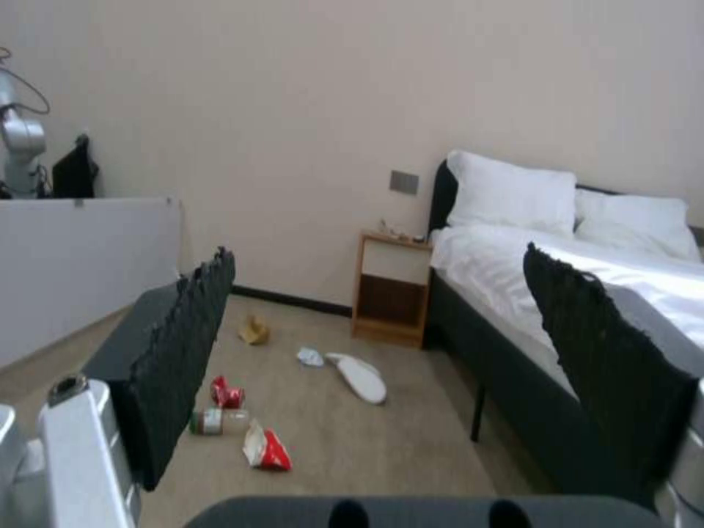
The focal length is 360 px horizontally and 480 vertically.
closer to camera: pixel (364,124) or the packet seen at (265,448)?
the packet seen at (265,448)
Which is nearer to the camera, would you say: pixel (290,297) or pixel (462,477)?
pixel (462,477)
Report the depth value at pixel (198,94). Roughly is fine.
approximately 208 centimeters
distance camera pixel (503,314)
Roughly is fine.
approximately 106 centimeters
